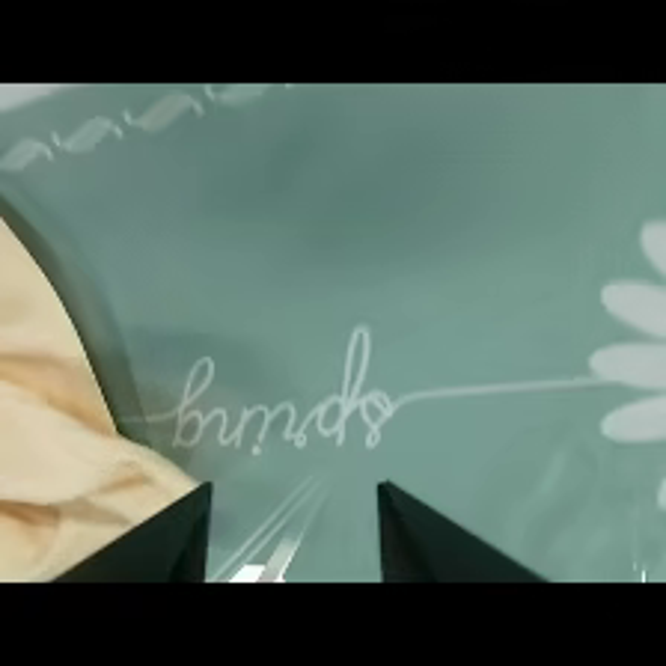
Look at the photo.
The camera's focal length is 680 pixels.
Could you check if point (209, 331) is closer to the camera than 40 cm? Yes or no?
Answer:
Yes
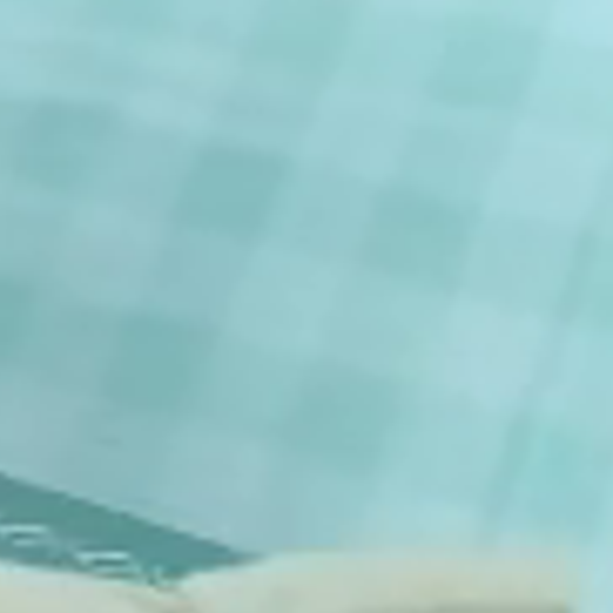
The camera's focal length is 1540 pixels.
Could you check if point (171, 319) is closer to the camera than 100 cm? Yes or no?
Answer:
Yes
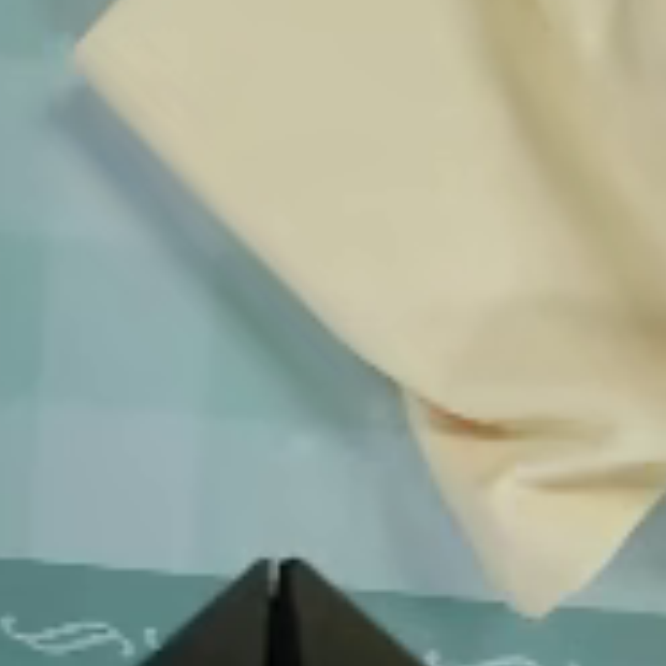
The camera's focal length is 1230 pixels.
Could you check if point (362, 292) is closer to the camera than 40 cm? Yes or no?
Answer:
Yes
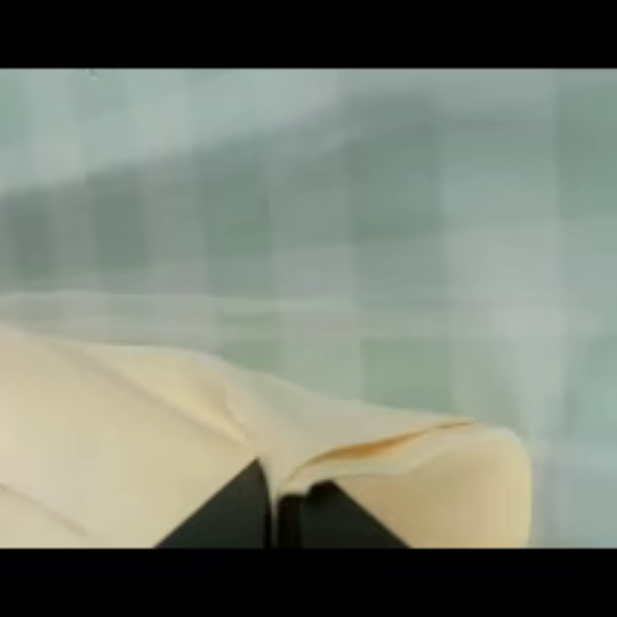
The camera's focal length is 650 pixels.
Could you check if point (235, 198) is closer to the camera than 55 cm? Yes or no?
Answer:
Yes
